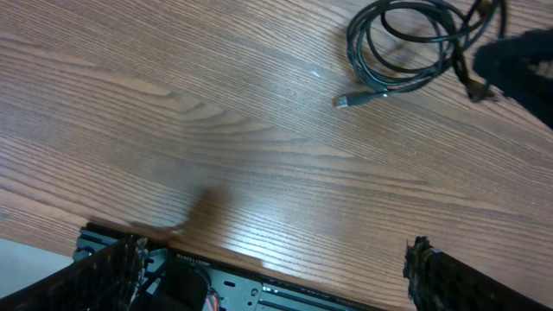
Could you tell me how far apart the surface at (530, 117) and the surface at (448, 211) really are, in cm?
~16.5 cm
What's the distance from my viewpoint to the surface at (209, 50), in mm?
~344 mm
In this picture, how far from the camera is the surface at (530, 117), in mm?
~377 mm
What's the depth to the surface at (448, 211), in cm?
~39.7 cm
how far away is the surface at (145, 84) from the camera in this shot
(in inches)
~13.7 in
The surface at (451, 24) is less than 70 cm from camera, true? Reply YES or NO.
YES
